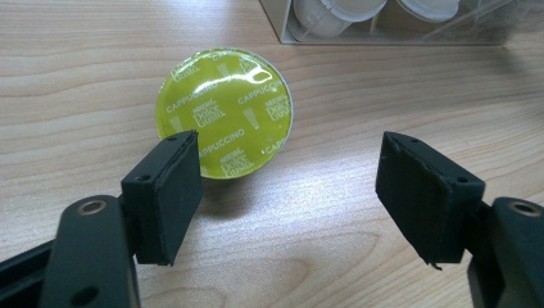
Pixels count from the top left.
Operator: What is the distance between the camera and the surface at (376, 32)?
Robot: 21.6 cm
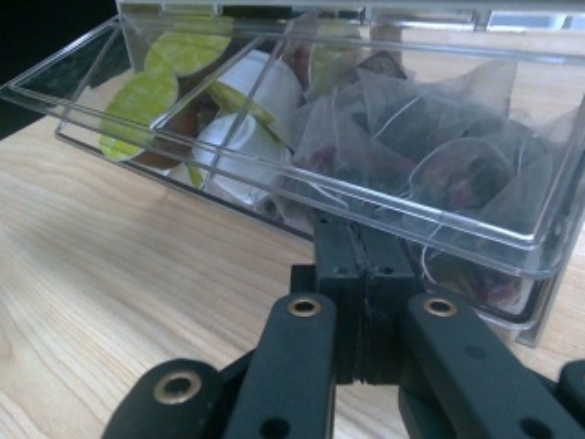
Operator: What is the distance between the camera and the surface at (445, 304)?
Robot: 7.2 cm
